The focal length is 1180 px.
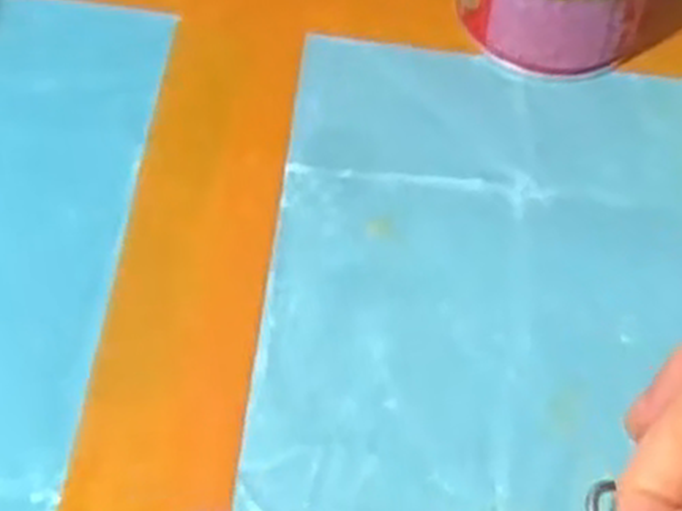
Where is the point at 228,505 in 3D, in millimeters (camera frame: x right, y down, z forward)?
(-28, 63, 303)

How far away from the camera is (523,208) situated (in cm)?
35.5

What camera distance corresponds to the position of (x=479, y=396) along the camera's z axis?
1.043 ft

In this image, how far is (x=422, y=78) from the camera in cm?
38.5

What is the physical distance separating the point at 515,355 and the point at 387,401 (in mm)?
38

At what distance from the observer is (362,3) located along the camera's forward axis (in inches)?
15.89

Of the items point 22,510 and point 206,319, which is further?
point 206,319

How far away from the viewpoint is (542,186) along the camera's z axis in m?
0.361

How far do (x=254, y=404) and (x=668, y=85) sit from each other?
0.588ft

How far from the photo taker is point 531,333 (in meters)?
0.330

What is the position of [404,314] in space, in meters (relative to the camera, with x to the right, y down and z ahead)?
(0.018, 0.017, 0.334)

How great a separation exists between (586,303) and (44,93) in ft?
0.586

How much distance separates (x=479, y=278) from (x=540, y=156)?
0.172 feet

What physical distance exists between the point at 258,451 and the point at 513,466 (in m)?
0.067

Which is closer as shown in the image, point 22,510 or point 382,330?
point 22,510

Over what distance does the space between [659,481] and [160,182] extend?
18.1cm

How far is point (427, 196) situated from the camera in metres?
0.357

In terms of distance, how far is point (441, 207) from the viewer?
0.354 m

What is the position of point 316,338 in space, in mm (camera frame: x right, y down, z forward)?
(-6, 23, 330)

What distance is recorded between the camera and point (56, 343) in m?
0.326
